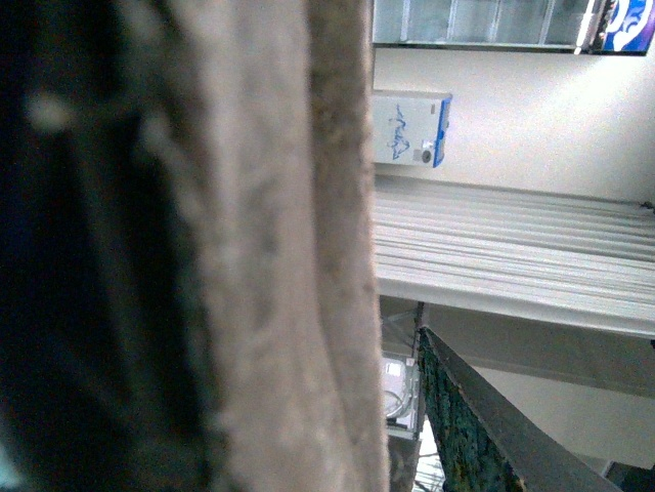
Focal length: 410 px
Prompt: If I drew a straight line from pixel [521, 453] to the dark textured bar near [480, 432], how long would it be?
Response: around 0.007 m

Prompt: Estimate the camera's range to the dark textured bar near [480, 432].
Response: around 0.070 m

Prompt: How far is pixel [521, 453] from me, looking through this camera?
Response: around 0.064 m

Prompt: Compute the depth of pixel [459, 387] in camera coordinates.
Response: around 0.078 m

